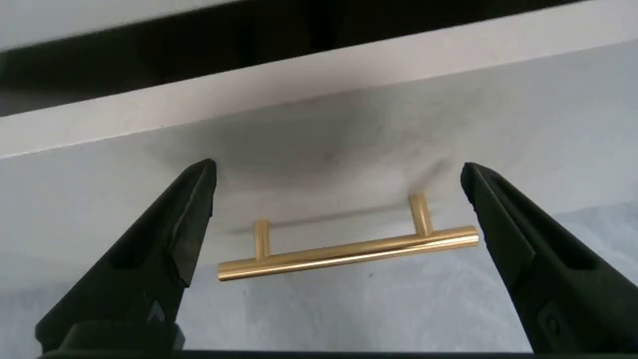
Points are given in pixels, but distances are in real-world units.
est. distance the spot at pixel x=594, y=218 to the spot at pixel x=486, y=335: 30.6 centimeters
lens-to-spot at pixel x=425, y=323 distance: 60.0 centimeters
the spot at pixel x=486, y=335 depth from viewpoint: 57.5 centimeters
the spot at pixel x=294, y=334 depth (from camera): 62.1 centimeters
line length the spot at pixel x=403, y=327 to the spot at pixel x=404, y=321: 1.1 centimeters
the spot at pixel x=404, y=321 camera distance: 60.9 centimeters
